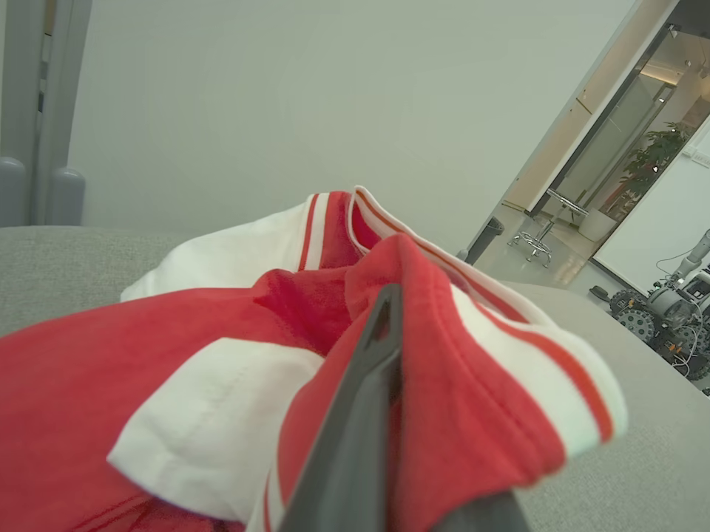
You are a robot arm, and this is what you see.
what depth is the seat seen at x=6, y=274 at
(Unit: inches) 9.7 in
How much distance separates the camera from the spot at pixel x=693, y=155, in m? 2.815 m
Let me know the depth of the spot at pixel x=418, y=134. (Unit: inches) 30.3 in
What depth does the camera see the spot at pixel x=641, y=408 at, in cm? 43.0 cm
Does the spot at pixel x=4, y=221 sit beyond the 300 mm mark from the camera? Yes
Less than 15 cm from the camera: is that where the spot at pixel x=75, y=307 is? No
